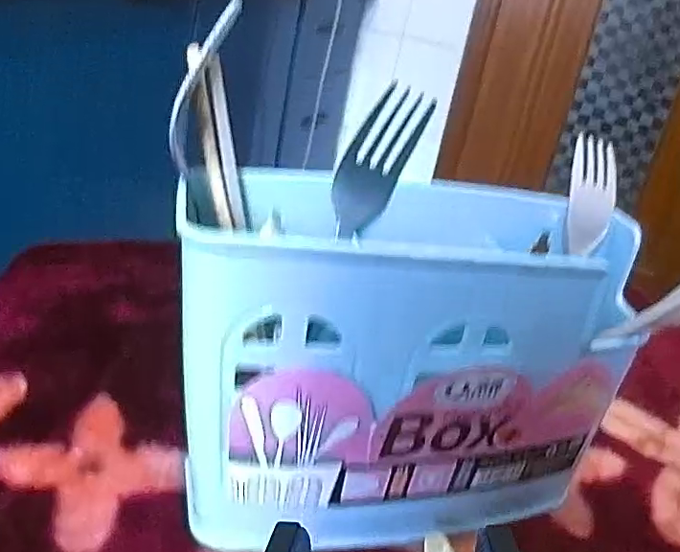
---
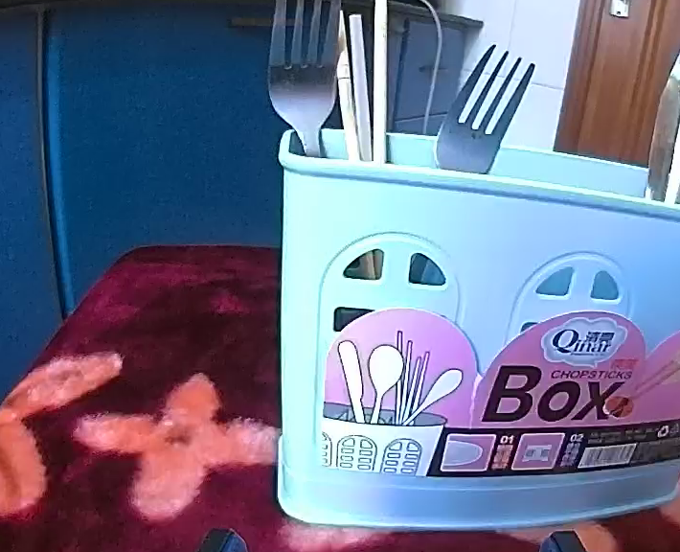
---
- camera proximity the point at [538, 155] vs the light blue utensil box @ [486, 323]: light blue utensil box @ [486, 323]
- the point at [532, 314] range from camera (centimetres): 18.3
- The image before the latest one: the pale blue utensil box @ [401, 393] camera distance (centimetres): 19.8
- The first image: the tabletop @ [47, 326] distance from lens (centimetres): 34.8
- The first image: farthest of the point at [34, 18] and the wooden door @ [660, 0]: wooden door @ [660, 0]
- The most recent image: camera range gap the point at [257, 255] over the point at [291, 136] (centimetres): 25.4
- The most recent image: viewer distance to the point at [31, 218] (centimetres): 59.5
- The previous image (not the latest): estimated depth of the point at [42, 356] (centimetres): 32.1
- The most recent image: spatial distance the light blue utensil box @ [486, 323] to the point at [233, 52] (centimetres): 73.2
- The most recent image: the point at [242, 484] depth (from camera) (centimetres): 23.6
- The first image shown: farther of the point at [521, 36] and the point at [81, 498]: point at [521, 36]
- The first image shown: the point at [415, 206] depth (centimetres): 24.2
